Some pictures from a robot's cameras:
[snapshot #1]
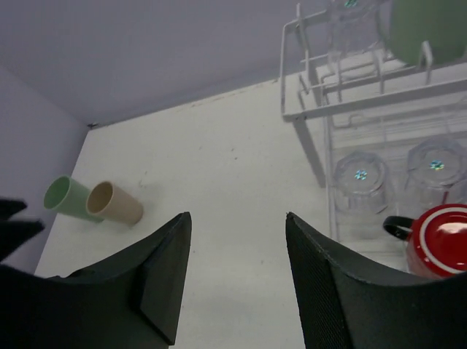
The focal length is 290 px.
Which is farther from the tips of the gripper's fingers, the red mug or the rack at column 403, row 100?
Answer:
the red mug
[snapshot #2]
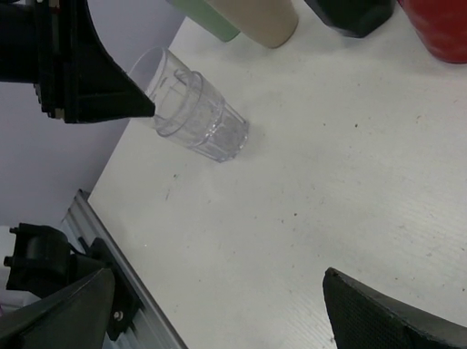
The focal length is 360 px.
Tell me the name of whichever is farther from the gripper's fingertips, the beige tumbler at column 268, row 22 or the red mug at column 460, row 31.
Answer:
the beige tumbler
